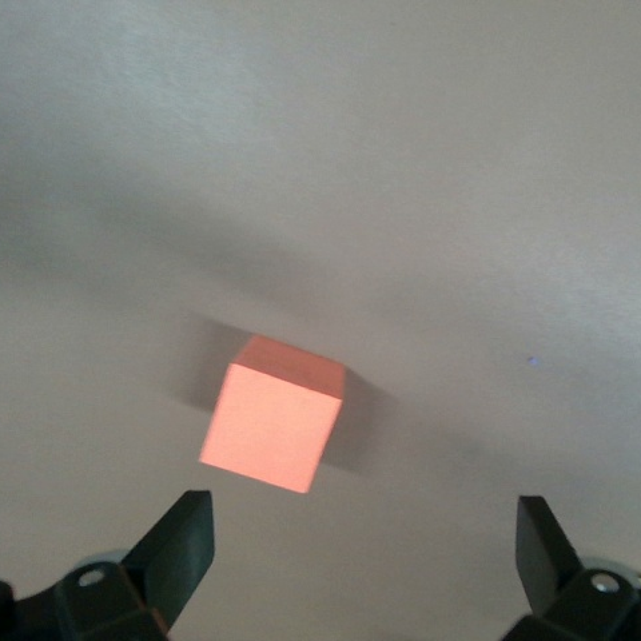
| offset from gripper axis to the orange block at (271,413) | 6 centimetres left, 1 centimetre up |
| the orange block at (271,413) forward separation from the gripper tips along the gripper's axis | 11 centimetres |
